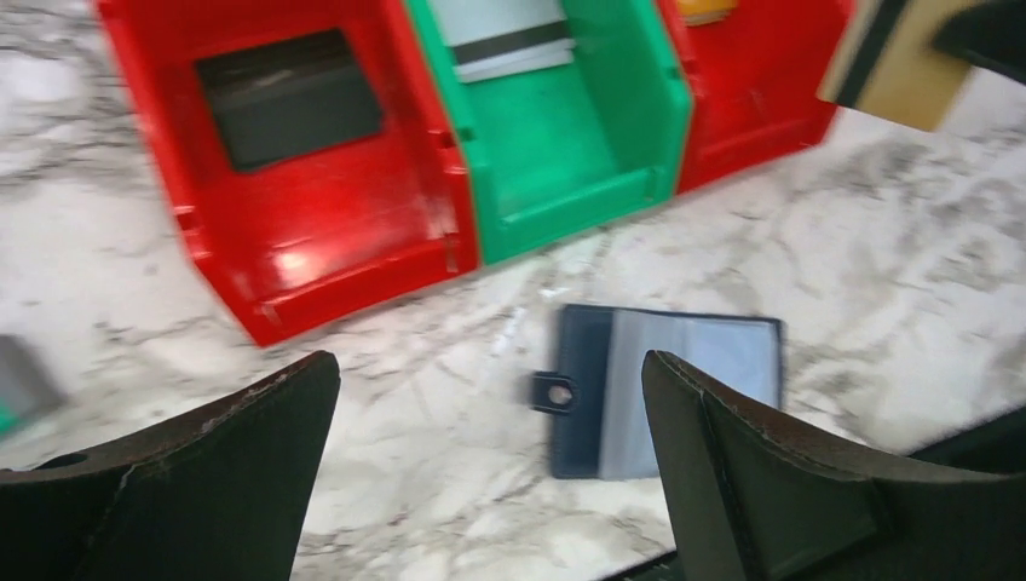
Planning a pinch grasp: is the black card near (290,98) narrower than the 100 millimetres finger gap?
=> yes
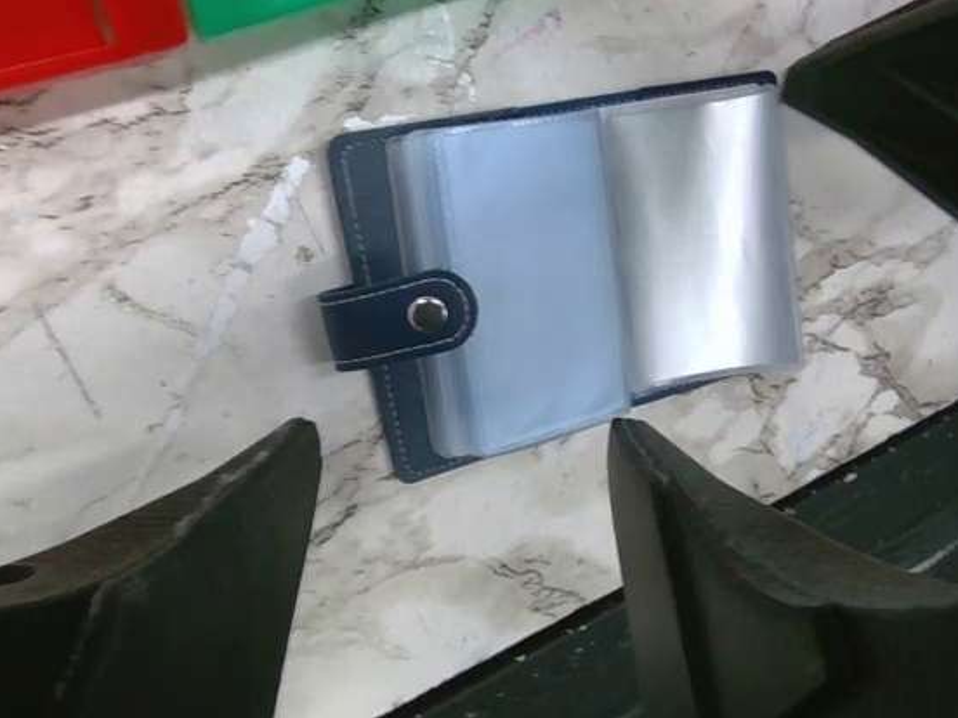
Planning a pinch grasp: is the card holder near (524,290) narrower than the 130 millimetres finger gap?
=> yes
